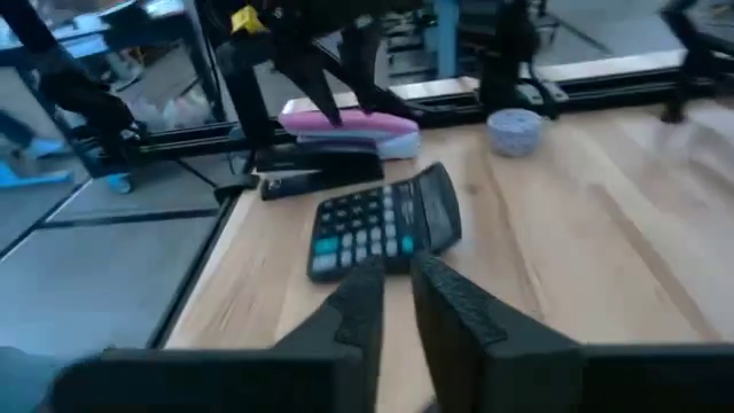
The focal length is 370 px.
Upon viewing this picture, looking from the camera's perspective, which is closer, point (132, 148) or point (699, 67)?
point (699, 67)

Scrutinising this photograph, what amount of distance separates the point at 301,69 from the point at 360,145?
16.7cm

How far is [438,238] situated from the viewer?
0.316 m

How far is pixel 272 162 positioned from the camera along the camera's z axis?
0.445 metres

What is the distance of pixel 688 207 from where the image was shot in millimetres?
353

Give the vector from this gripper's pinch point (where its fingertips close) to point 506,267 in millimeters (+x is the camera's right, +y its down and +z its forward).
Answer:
(113, 38, 221)

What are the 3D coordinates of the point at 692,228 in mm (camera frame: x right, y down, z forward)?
(293, 22, 333)

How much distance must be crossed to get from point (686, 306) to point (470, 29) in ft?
1.233

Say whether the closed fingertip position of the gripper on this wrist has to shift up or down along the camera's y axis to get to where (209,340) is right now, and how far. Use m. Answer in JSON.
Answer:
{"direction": "down", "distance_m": 0.096}

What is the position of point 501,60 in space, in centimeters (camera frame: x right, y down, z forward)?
(17.9, -18.9, 49.0)

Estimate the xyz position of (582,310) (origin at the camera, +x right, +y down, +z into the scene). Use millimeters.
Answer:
(166, 82, 286)

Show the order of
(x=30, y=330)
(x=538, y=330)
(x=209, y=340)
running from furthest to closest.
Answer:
1. (x=30, y=330)
2. (x=209, y=340)
3. (x=538, y=330)

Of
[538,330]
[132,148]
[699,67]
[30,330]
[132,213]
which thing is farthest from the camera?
[132,213]

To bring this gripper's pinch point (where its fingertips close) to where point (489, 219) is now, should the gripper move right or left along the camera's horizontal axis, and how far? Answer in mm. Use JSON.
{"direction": "right", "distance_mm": 115}

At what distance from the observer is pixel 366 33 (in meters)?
0.345

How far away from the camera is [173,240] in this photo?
174.5 centimetres

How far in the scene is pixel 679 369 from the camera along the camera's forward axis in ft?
0.115

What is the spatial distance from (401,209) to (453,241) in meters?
0.069

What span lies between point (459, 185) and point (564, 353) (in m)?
0.407

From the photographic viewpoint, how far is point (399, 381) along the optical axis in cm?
26.3

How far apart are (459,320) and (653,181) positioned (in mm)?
432

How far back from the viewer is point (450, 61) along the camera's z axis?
7.131 ft

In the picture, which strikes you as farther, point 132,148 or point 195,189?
point 195,189

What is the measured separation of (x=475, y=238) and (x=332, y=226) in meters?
0.141

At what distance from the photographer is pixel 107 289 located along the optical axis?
154.8cm

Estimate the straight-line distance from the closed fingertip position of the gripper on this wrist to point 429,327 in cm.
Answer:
2.5

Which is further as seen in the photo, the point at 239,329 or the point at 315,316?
the point at 239,329
